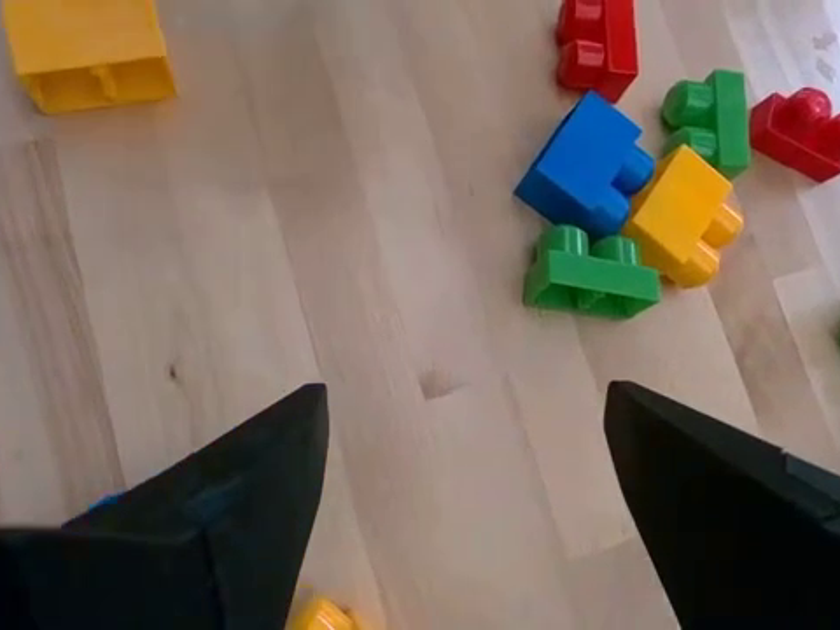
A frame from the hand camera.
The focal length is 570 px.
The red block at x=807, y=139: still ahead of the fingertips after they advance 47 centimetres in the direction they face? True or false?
False.
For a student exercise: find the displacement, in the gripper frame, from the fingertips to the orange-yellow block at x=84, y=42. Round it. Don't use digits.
Sixteen centimetres left, then eight centimetres up, then eighteen centimetres forward.
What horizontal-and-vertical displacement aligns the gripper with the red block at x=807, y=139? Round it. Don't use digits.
Twenty-three centimetres right, then three centimetres up.
